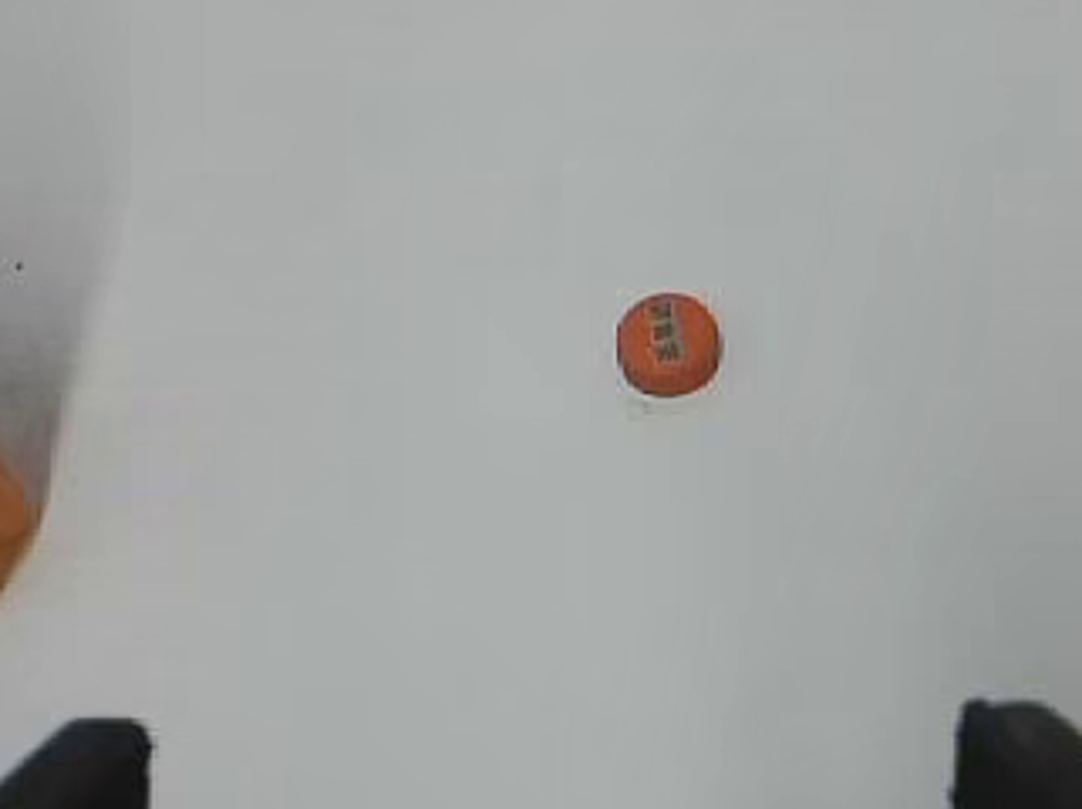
> Tell me if the orange cap near (x=672, y=332) is wider than 5 centimeters. (Y/N)
N.
